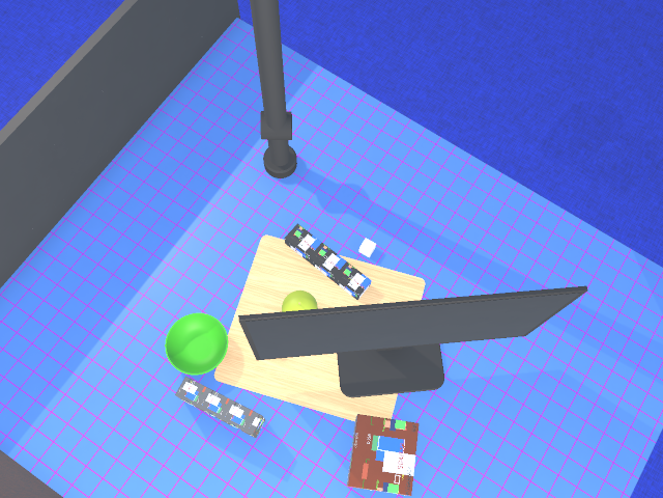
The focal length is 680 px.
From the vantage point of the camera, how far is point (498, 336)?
53.50 inches

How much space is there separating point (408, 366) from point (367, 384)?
0.312 ft

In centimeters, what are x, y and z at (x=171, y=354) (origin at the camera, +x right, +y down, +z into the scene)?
(-32.9, 21.6, 140.7)

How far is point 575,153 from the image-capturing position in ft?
8.01

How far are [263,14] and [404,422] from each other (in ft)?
2.60

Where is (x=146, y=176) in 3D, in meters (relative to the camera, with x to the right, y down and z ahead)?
(-0.424, -0.165, 1.572)

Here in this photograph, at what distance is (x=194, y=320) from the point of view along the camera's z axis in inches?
56.48

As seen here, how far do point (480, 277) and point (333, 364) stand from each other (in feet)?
1.25

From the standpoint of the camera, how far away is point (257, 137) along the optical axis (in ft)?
5.29

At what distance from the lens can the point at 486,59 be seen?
8.409 feet

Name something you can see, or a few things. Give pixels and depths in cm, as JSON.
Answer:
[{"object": "monitor", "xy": [400, 332], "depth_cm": 123.1}, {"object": "box", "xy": [327, 261], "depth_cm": 147.2}]

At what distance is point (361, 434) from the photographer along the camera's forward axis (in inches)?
52.04

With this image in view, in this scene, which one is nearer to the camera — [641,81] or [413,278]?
[413,278]

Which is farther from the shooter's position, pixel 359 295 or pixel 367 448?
pixel 359 295

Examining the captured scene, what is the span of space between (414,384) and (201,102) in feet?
2.72

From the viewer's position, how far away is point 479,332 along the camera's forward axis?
1300mm

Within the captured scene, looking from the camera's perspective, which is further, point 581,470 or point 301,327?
point 581,470

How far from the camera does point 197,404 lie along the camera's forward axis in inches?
51.83
